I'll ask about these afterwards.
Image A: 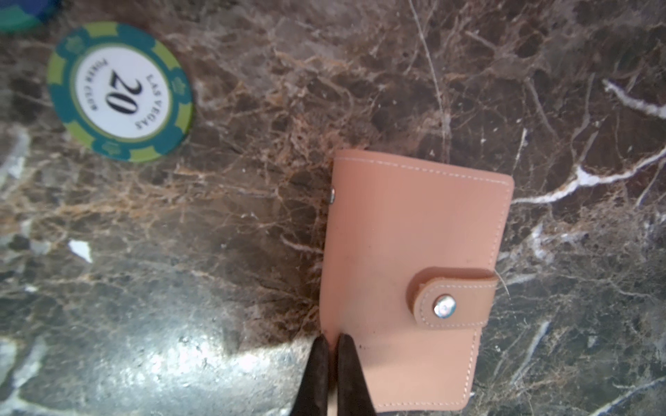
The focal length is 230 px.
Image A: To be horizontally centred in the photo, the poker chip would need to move right.
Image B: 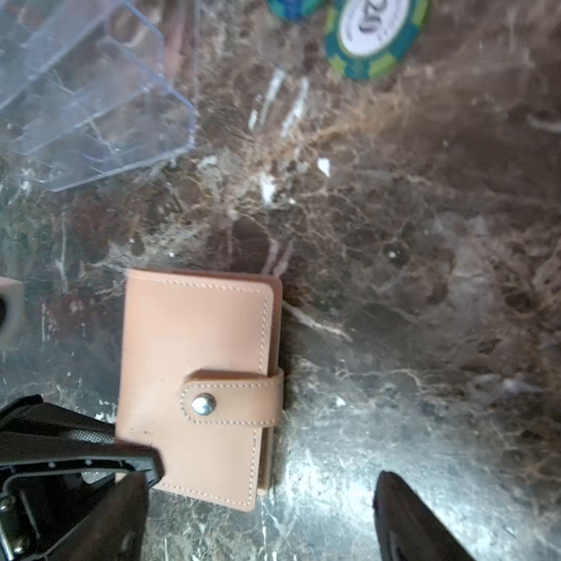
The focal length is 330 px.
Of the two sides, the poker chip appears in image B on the right.
